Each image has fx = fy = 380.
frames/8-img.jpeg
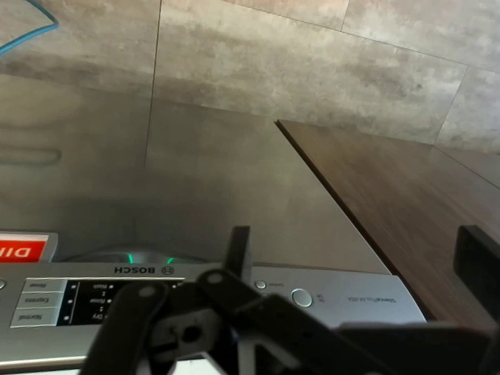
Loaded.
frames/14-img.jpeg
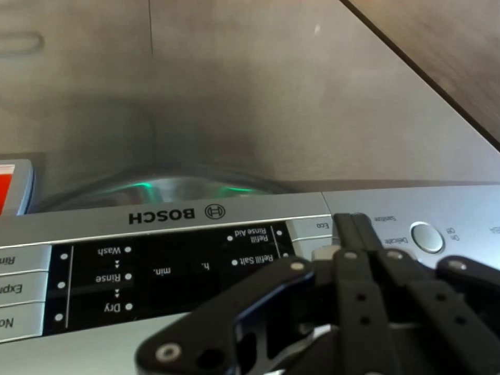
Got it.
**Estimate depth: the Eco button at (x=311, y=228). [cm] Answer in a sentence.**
Its depth is about 22.1cm.

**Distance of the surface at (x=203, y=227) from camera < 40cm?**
Yes.

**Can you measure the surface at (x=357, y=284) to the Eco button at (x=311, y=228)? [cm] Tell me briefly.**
Around 12.0cm.

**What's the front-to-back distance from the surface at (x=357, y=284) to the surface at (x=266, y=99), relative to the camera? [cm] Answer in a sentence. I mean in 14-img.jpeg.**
The surface at (x=266, y=99) sits 24.0cm further back.

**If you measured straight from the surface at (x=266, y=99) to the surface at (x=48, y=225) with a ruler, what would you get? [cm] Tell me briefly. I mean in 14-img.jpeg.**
About 20.6cm, straight-line.

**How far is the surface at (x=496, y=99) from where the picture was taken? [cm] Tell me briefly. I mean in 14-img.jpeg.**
41.5cm, roughly.

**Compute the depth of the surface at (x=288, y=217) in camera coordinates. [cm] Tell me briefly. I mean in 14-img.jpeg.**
Maybe 22.5cm.

